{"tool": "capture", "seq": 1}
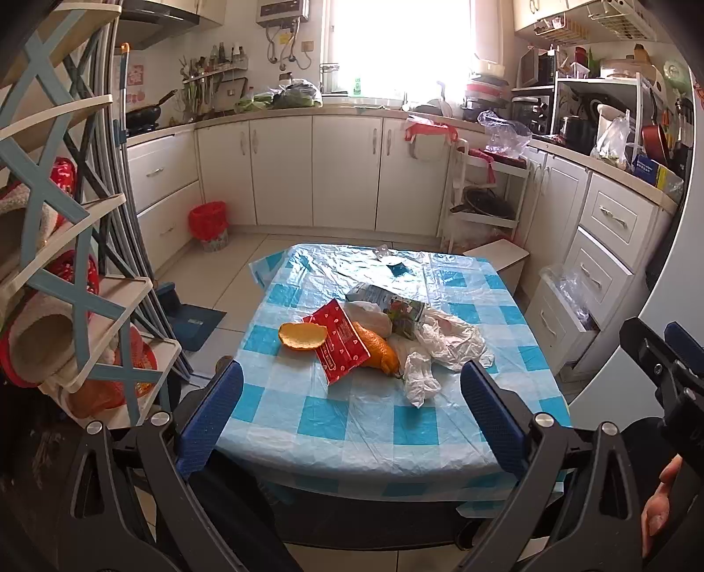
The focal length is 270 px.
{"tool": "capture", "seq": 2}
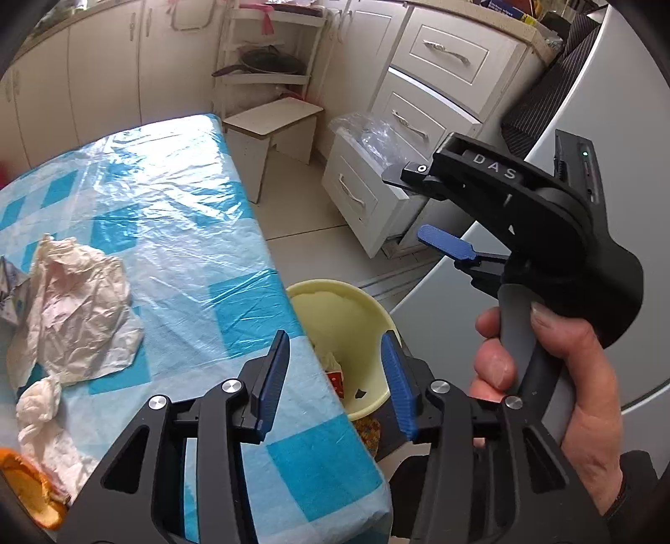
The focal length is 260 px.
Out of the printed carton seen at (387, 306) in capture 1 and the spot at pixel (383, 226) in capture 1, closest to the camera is the printed carton seen at (387, 306) in capture 1.
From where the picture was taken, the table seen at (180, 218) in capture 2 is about 7.7 inches away.
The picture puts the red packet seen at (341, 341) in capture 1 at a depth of 14.7 inches.
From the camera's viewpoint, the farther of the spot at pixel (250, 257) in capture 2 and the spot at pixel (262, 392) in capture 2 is the spot at pixel (250, 257) in capture 2.
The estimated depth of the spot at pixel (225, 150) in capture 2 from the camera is 10.4 inches.
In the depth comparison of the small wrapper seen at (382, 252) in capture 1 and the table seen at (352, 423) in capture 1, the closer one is the table.
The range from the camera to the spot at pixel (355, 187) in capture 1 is 56.4 inches.
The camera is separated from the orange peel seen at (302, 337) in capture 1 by 15.4 inches.
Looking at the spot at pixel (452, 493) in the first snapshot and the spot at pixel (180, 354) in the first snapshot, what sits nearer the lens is the spot at pixel (452, 493) in the first snapshot.
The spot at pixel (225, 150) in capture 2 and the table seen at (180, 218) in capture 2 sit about 4.8 inches from each other.
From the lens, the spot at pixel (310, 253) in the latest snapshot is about 30.1 inches away.
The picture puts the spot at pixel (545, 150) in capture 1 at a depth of 34.1 inches.
